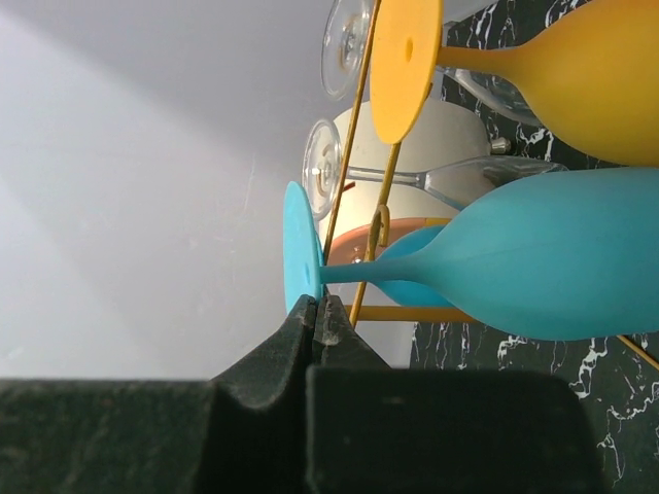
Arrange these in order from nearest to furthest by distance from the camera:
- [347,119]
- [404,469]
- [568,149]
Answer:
[404,469], [347,119], [568,149]

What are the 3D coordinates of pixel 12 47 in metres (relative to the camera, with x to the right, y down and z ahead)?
(-0.447, -0.281, 0.638)

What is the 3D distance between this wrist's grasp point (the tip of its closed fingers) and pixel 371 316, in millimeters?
146

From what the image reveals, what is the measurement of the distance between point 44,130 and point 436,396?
2.567ft

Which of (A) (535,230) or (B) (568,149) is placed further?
(B) (568,149)

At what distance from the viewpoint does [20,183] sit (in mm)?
665

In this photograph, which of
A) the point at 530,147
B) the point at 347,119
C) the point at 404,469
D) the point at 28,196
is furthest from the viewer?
the point at 28,196

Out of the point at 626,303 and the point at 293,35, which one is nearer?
the point at 626,303

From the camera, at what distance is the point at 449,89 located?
771 mm

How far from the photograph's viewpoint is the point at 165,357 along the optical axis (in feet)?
2.49

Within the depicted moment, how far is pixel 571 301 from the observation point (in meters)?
0.14

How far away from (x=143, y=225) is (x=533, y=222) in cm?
67.8

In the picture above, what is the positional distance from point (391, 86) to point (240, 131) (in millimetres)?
588

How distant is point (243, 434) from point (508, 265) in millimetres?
124

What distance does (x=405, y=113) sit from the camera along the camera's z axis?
0.573 feet

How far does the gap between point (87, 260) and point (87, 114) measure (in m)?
0.22

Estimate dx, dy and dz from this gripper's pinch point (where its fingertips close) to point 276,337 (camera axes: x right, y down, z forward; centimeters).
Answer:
(-0.8, 0.2, -4.6)

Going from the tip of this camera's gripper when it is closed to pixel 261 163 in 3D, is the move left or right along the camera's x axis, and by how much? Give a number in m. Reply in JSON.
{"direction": "left", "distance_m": 0.111}

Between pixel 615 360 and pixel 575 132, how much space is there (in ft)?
1.16

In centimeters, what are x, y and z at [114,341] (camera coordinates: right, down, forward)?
(-35.1, 15.4, 73.5)

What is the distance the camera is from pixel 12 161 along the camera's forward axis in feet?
2.16

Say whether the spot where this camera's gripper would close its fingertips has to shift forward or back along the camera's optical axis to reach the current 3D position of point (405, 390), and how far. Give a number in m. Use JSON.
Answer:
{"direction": "back", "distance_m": 0.116}

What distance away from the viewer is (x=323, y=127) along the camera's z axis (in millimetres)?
298

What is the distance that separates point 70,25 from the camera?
0.65 meters

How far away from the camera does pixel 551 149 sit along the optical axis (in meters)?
0.54

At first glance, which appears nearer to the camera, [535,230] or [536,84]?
[535,230]

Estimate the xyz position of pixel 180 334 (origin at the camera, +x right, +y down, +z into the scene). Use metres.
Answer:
(-0.252, 0.149, 0.761)
